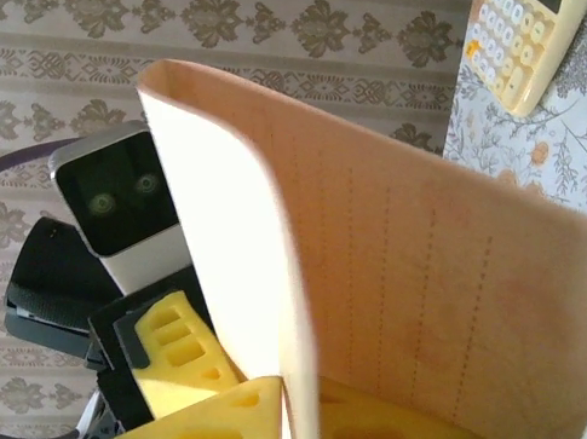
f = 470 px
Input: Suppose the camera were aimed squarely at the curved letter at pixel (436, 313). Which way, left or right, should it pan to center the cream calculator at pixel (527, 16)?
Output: right
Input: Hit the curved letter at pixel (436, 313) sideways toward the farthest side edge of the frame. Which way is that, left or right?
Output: left
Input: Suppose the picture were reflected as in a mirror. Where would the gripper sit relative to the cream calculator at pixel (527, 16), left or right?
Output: right
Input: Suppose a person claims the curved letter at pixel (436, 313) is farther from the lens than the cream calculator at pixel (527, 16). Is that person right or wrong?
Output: wrong
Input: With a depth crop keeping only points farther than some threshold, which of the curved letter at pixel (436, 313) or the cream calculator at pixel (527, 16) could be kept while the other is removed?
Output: the cream calculator
